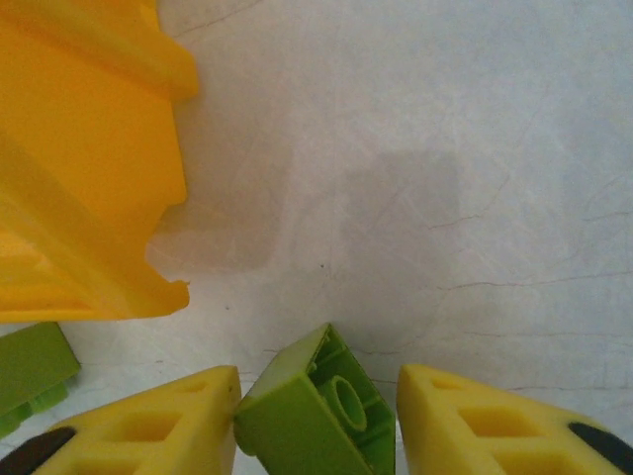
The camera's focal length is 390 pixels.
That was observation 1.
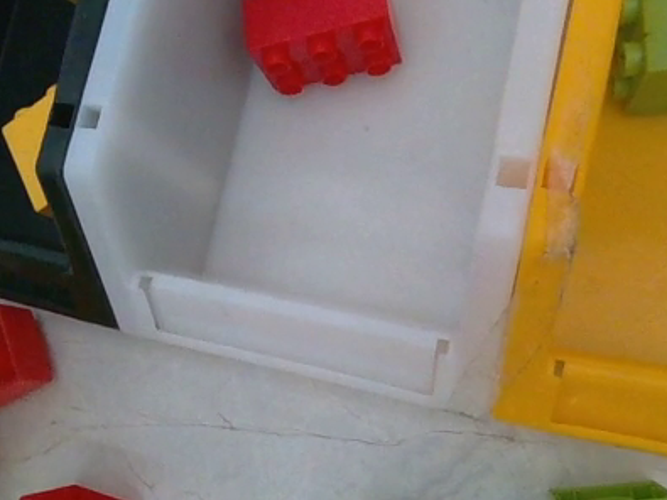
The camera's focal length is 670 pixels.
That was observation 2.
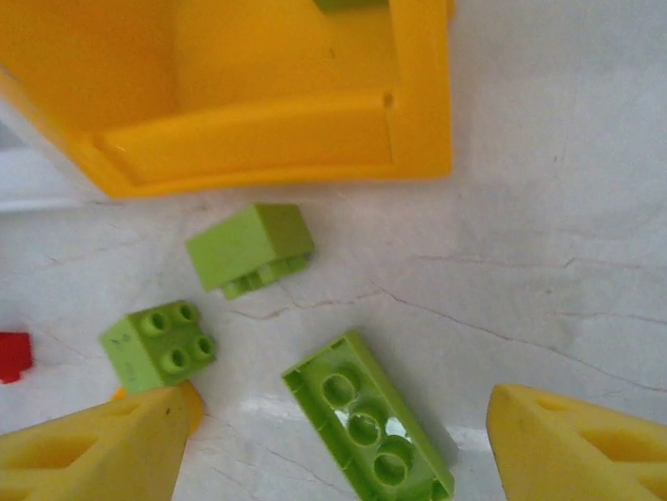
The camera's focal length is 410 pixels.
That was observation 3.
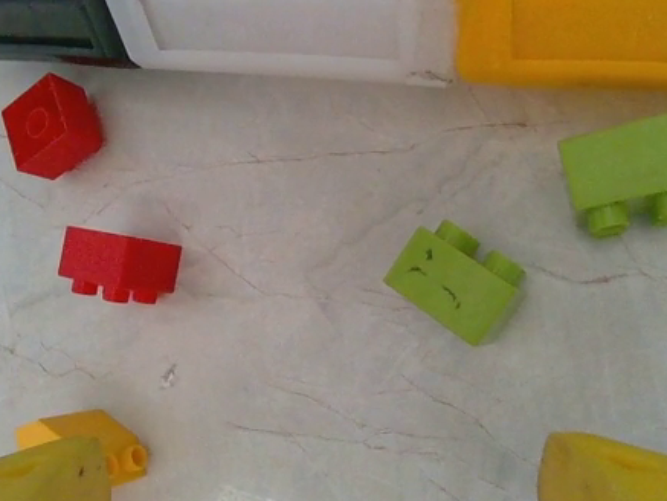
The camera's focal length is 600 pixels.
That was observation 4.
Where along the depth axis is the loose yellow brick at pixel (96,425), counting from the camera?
23.0 cm

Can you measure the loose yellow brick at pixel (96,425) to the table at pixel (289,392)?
8.0 cm

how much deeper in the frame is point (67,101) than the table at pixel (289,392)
3.2 cm

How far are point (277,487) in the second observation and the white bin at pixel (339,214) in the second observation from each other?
9.9 cm

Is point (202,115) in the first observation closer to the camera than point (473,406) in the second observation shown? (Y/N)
Y

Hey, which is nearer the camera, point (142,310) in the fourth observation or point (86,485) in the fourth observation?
Point (86,485) in the fourth observation

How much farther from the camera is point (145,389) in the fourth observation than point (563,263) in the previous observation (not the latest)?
10.8 cm

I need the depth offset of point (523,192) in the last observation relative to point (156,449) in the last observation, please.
-4.2 cm

